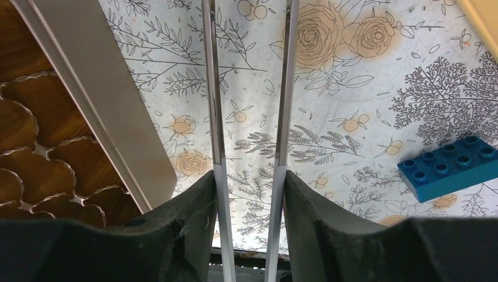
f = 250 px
**To get the blue brick @ <449, 167> more centred, should the arm rotate the camera a bit right?**
Yes

**Suppose a fan blew on the golden tin @ <106, 100> from the side that faces the centre of the picture. Which way would it get pushed, right or left?**
Left

**Would cropping away the right half of this picture keep the part of the golden tin @ <106, 100> in view?**
Yes

**Is there more horizontal room between the blue brick @ <449, 167> and the right edge of the photo than between it and the left edge?**
No

